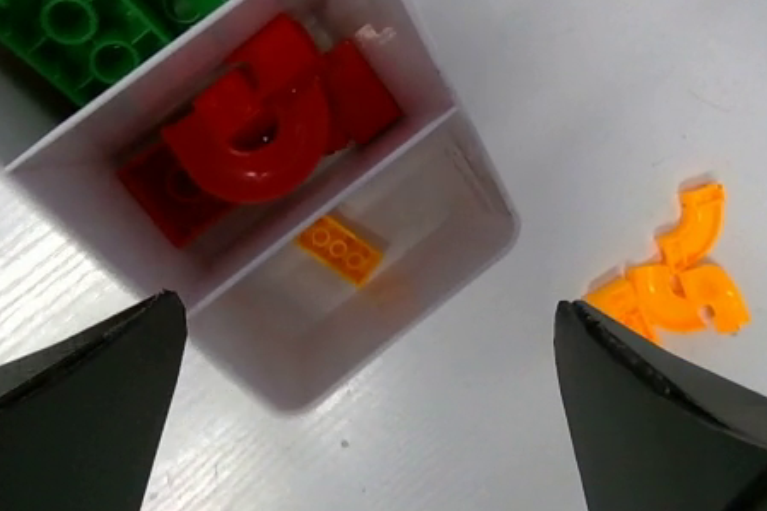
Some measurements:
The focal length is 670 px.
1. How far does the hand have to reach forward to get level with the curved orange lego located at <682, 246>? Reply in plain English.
9.9 cm more.
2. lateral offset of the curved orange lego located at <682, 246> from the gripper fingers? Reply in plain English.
Probably 13.0 cm right.
